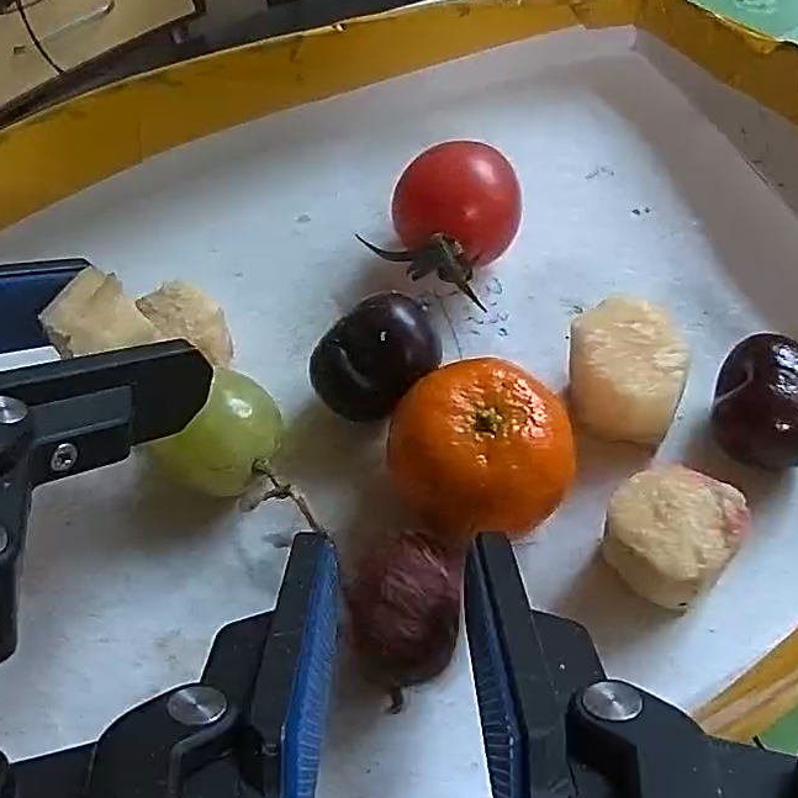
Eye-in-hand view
- If this photo were rotated a full 360 degrees, would the grape at (239,428) end up to the right or left of the red tomato at (458,195)?
- Left.
- To swap the grape at (239,428) and the red tomato at (458,195), which way should someone at the camera slide the red tomato at (458,195), right or left?
- Left.
